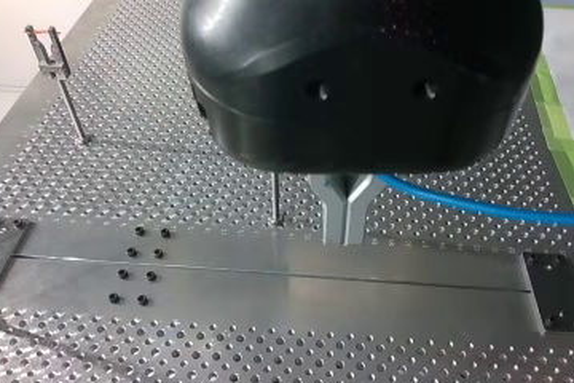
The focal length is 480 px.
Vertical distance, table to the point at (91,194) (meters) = 0.000
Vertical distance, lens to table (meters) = 0.455
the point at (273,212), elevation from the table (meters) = 0.015
